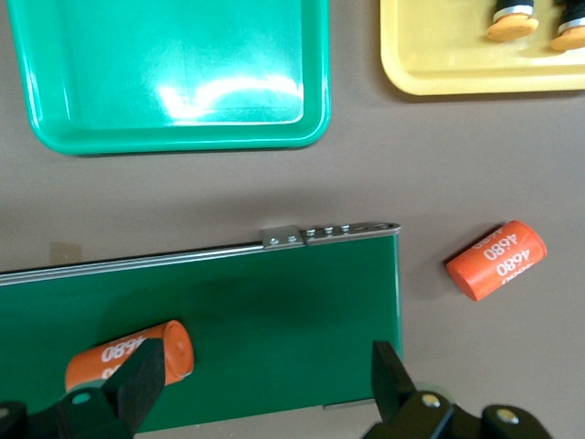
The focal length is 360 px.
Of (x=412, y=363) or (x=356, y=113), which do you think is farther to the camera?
(x=412, y=363)

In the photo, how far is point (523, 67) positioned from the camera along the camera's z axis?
33.8 centimetres

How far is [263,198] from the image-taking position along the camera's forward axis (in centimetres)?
34.5

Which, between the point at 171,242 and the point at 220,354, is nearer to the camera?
the point at 220,354

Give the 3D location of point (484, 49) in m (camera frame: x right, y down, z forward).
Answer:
(0.180, -0.162, 0.332)

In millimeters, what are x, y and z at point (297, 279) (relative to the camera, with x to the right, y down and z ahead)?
(2, 48, 290)

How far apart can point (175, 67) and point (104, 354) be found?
248 mm

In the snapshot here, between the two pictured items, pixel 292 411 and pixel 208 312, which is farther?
pixel 292 411

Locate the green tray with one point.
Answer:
(173, 54)

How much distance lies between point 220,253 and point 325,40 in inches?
7.86

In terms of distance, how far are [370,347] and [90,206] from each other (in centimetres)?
29.0

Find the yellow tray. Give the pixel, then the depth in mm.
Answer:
(430, 77), 317 mm

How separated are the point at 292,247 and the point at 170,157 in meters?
0.15

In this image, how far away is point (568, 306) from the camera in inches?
15.72

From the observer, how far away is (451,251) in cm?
37.4

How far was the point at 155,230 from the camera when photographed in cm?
34.2

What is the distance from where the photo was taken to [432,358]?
15.66 inches

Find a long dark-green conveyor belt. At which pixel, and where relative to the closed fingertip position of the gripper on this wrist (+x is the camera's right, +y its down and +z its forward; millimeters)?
(275, 292), offset (-5, -1, 127)

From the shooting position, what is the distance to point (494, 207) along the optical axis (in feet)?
1.21

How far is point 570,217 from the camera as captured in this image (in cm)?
37.7
